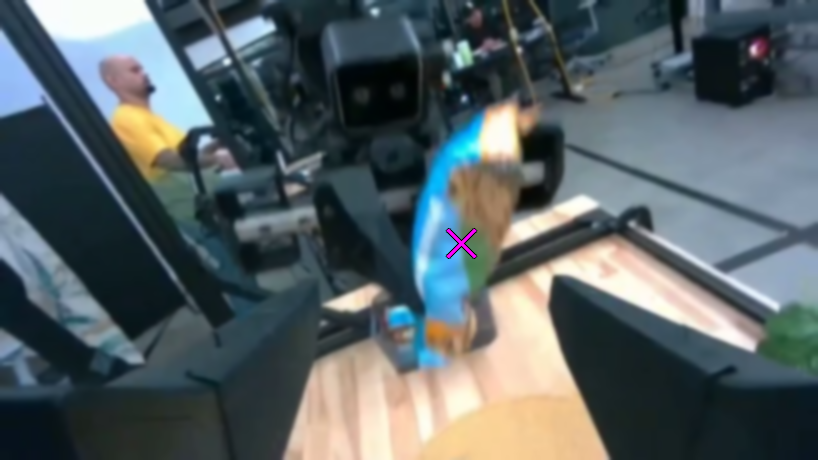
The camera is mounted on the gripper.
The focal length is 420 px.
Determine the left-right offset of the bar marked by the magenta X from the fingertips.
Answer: right: 0.7 centimeters
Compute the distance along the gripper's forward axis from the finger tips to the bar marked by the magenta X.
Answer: about 2.8 centimeters
